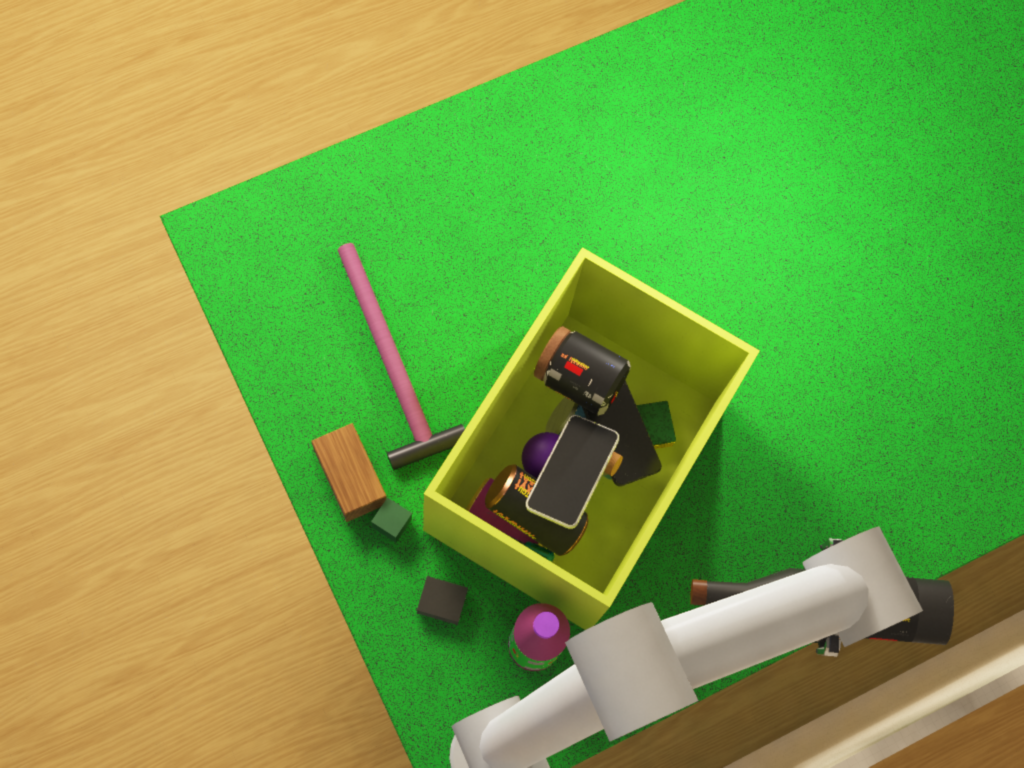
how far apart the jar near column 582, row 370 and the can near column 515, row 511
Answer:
0.20 m
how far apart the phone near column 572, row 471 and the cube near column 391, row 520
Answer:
0.26 m
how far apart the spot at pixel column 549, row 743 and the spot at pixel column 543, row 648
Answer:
0.30 m
